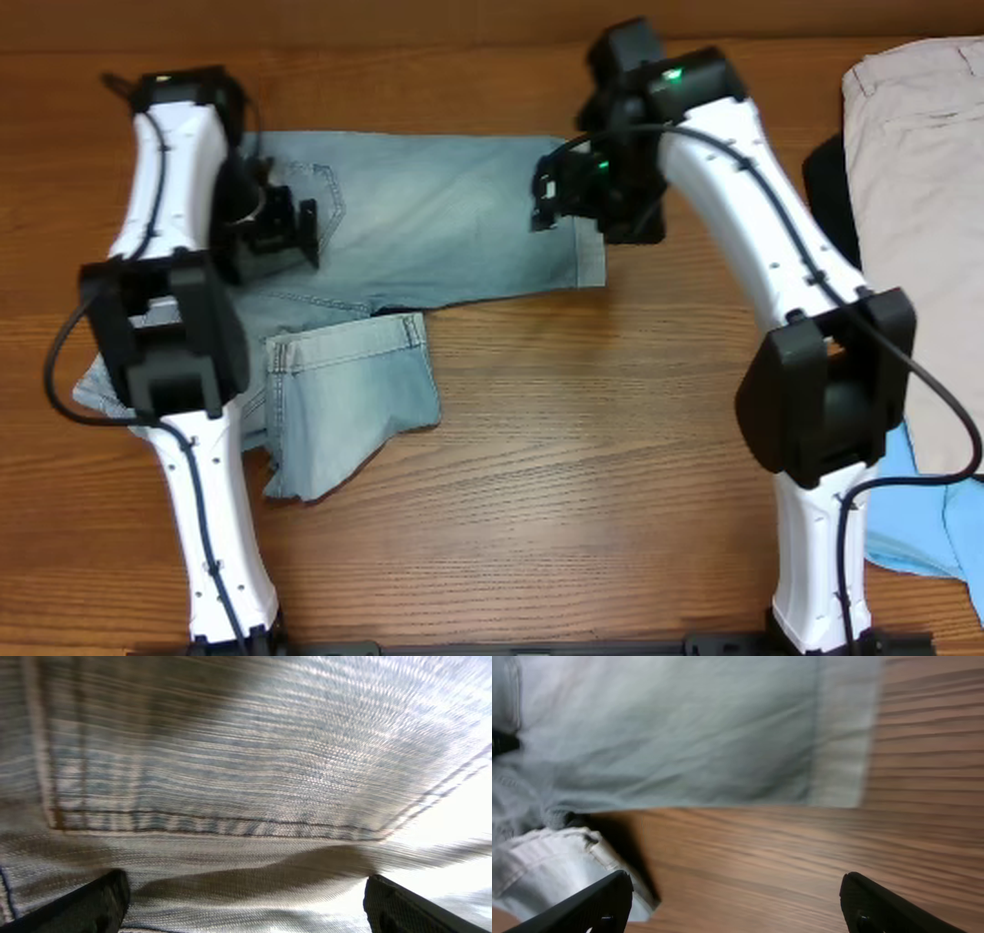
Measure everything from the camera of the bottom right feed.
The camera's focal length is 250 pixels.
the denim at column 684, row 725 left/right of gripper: left
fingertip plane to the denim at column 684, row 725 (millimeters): 142
